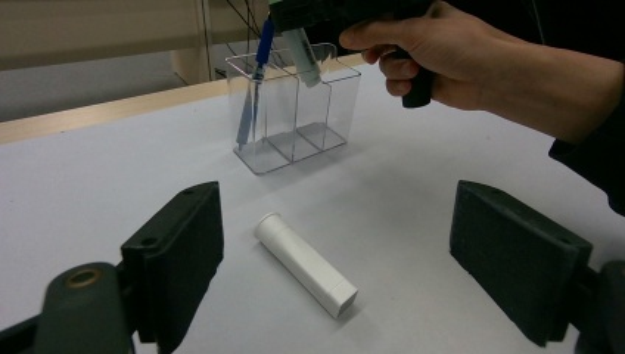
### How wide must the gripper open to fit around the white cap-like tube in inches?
0.9 inches

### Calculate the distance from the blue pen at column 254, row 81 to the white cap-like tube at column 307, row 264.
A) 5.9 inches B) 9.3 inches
A)

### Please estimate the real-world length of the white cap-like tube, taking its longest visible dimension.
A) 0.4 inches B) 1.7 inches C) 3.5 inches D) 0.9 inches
C)

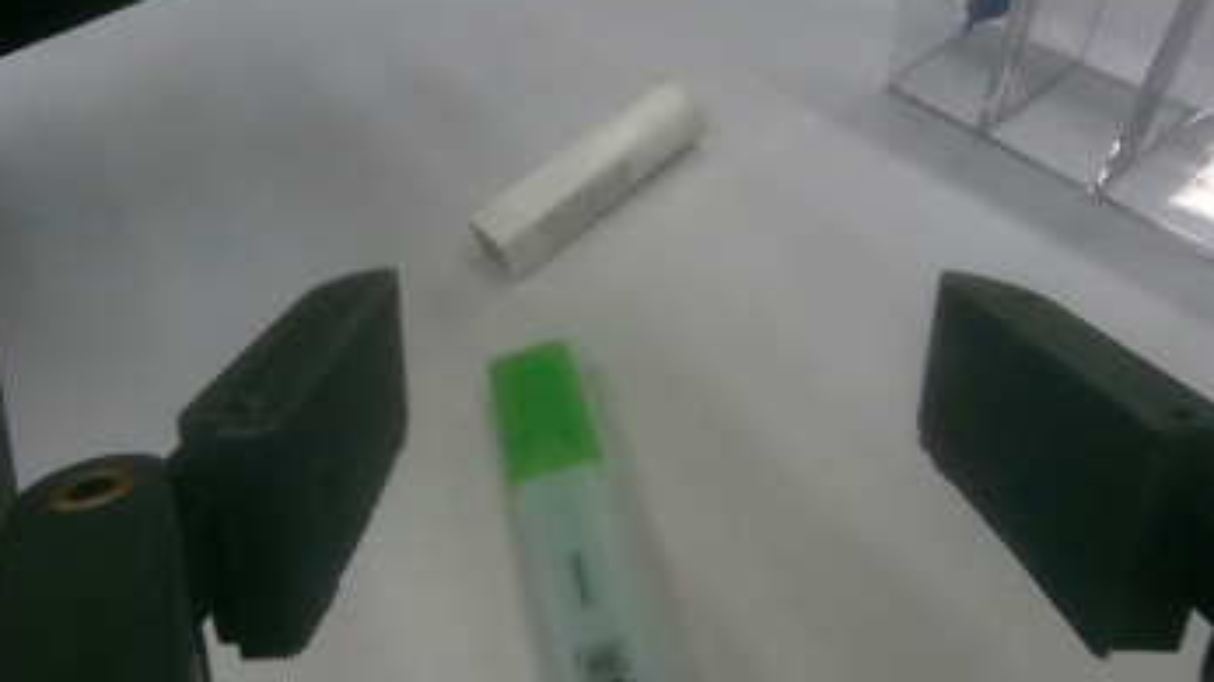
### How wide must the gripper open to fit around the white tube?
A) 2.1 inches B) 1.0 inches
B)

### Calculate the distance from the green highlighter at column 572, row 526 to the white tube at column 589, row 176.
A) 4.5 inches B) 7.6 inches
A)

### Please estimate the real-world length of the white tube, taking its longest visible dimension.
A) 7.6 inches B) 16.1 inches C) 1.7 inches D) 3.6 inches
D)

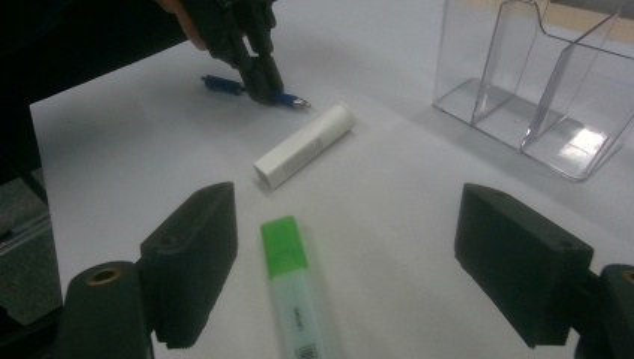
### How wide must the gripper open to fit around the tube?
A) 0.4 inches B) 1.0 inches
B)

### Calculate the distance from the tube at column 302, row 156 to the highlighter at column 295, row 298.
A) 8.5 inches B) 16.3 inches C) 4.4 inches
C)

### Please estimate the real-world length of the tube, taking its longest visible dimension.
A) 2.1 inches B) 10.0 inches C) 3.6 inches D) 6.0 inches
C)

